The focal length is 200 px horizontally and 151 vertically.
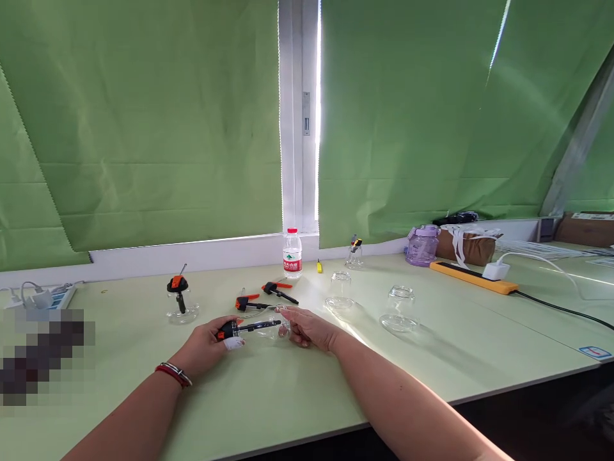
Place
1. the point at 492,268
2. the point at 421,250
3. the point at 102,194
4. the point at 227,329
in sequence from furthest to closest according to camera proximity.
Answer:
the point at 421,250 → the point at 492,268 → the point at 102,194 → the point at 227,329

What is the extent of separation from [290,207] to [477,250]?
2.465 ft

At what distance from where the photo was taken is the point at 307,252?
0.86 metres

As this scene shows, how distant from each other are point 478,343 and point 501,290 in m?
0.31

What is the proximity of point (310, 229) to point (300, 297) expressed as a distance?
0.41 m

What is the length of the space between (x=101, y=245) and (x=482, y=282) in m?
1.21

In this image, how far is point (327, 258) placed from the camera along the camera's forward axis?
87.7 cm

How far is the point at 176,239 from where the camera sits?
669 mm

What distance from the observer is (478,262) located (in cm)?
88.0

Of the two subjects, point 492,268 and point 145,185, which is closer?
point 145,185

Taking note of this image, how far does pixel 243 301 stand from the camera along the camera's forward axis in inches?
19.68

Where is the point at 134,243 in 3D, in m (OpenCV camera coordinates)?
(-0.593, 0.061, 0.630)

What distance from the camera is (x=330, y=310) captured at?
0.53 metres

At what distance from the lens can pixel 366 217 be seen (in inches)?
35.17

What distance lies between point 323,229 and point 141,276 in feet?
2.39

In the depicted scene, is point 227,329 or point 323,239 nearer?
point 227,329

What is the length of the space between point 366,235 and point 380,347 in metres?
0.58

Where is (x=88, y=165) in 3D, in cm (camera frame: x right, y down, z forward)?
(-63.5, -25.3, 51.6)

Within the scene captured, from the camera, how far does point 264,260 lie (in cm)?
68.2

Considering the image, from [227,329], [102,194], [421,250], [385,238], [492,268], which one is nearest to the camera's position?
[227,329]

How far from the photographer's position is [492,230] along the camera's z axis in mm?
866

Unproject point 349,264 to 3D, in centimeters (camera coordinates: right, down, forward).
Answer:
(16.1, 17.6, 82.3)

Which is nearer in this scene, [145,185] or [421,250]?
[145,185]
